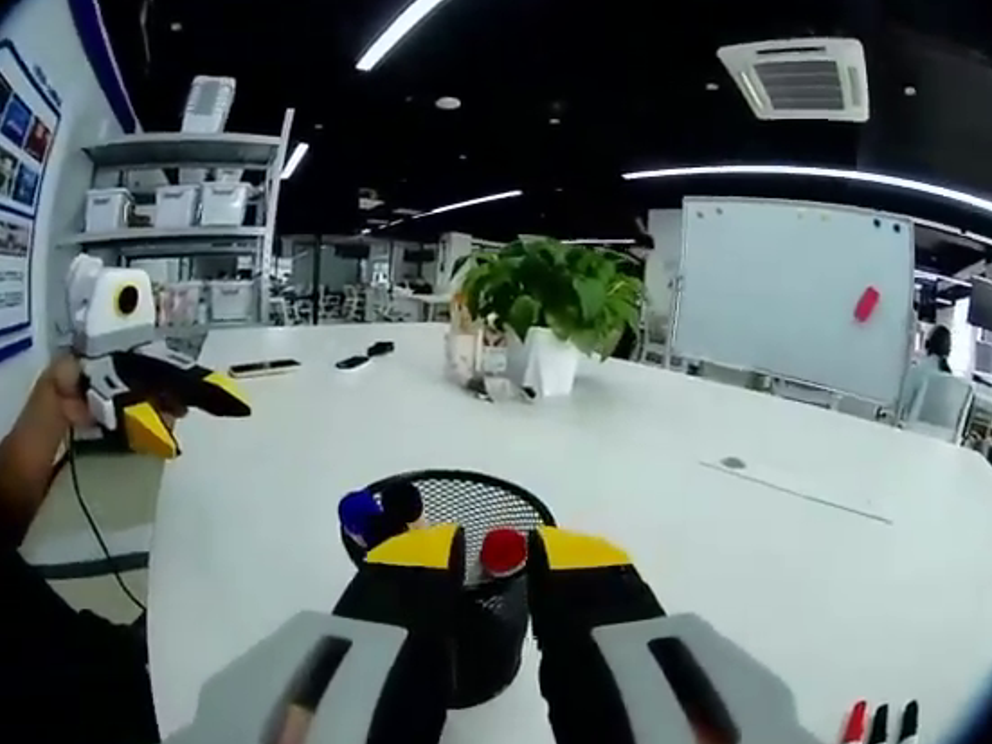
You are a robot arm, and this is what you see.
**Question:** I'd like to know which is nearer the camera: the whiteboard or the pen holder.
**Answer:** pen holder

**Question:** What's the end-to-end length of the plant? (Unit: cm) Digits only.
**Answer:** 34.6

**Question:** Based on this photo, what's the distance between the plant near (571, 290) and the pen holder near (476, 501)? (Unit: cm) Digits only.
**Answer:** 50.0

